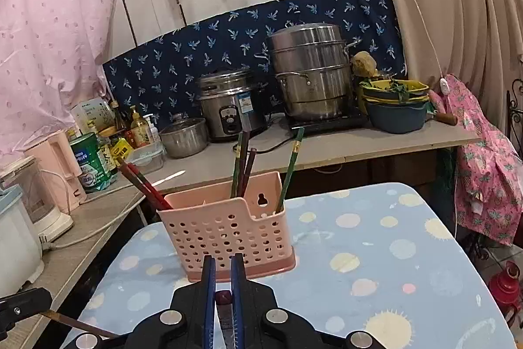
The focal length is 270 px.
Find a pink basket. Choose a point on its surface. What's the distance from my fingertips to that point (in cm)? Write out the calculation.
Where the fingertips would meet: at (226, 272), depth ≈ 12.9 cm
Pink basket: at (204, 224), depth ≈ 38.8 cm
Ahead = object depth - fingertip depth = 38.8 - 12.9 = 25.9 cm
Right of the fingertips ≈ -3.0 cm
Down from the fingertips ≈ 0.2 cm
Total distance = sqrt(ahead^2 + right^2 + down^2) = sqrt(25.9^2 + (-3.0)^2 + 0.2^2) = 26.1 cm
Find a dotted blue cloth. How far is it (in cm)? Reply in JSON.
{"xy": [381, 267], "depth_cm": 34.8}
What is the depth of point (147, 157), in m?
0.909
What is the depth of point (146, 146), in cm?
104.9
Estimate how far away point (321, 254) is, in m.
0.420
